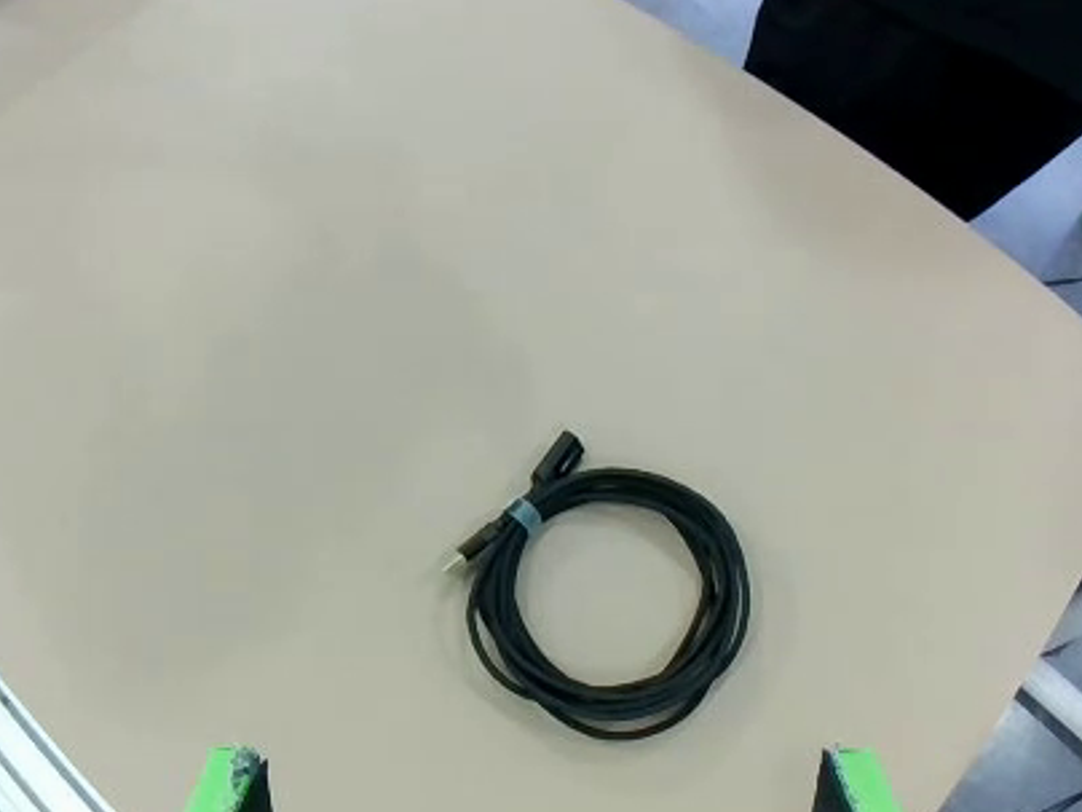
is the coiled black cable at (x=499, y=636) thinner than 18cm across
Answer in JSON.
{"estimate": true}

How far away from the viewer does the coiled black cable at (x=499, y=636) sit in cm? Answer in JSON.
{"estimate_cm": 46.8}

